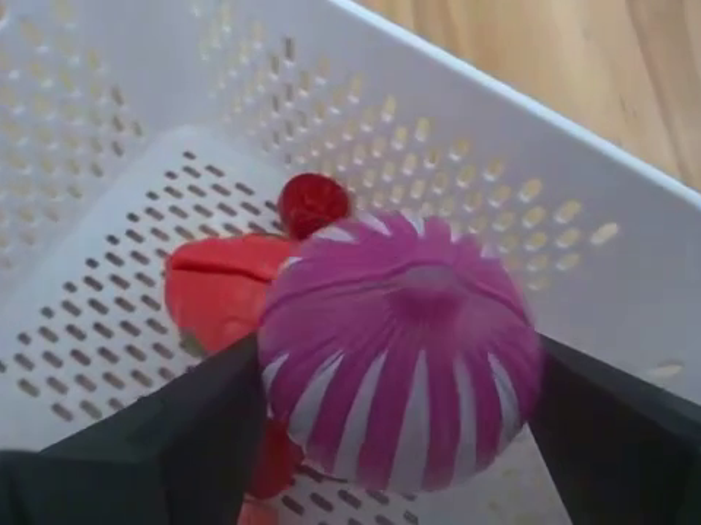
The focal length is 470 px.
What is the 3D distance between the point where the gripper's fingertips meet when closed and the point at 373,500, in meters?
0.07

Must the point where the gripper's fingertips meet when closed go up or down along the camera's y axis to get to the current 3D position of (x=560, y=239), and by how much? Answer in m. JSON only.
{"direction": "up", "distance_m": 0.026}

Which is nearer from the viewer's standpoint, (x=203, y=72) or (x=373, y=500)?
(x=373, y=500)

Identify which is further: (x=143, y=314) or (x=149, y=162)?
(x=149, y=162)

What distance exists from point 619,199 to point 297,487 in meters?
0.12

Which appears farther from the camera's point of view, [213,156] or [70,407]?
[213,156]

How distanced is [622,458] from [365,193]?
0.12m

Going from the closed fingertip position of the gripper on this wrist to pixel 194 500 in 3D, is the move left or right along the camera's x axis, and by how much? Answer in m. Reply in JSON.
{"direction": "left", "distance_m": 0.034}

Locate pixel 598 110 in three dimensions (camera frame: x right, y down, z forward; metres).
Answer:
(0.112, -0.069, 0.213)

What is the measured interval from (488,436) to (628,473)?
0.067ft

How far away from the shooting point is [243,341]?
99mm

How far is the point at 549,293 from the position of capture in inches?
5.96

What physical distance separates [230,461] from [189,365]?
3.38 inches

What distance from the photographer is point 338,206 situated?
16.6 centimetres

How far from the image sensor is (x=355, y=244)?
0.09 meters

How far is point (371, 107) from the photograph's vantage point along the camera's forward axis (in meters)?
0.13

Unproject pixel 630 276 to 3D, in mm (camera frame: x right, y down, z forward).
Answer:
(73, 4, 121)

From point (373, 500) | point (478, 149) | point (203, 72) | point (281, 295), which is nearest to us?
point (281, 295)

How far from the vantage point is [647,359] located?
115mm

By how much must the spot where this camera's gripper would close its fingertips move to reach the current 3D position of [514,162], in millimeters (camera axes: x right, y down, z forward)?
(30, -44, 9)

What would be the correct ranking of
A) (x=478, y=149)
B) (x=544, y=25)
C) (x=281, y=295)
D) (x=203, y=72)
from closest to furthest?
(x=281, y=295), (x=478, y=149), (x=203, y=72), (x=544, y=25)

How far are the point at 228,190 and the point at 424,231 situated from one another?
114mm

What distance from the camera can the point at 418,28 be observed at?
0.726ft

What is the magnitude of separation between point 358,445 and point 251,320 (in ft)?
0.18

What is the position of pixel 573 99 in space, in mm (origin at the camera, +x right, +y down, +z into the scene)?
(101, -74, 213)

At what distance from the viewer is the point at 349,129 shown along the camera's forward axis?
146 mm

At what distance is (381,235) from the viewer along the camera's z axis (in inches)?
3.42
